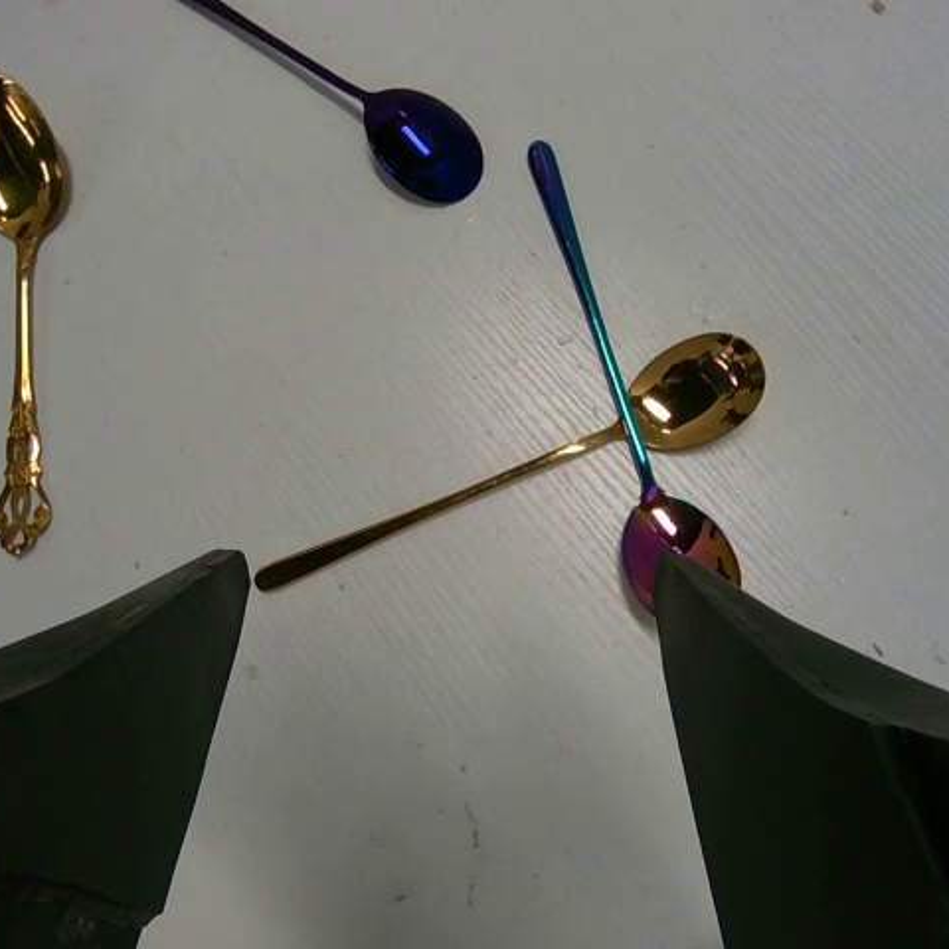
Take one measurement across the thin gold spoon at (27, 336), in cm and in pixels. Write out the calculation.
Physical size ≈ 19.2 cm
Edge pixels: (10, 80), (41, 532)
Size in pixels = sqrt((41 - 10)^2 + (532 - 80)^2) = 453 px
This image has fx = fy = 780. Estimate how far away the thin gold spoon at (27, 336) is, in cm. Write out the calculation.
Depth = focal length * physical size / size in pixels = 780 * 19.2 / 453 = 33.1 cm
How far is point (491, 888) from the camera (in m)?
0.279
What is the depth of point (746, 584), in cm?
28.9
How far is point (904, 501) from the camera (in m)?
0.289
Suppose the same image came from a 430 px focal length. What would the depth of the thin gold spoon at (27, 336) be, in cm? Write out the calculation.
Depth = focal length * physical size / size in pixels = 430 * 19.2 / 453 = 18.2 cm
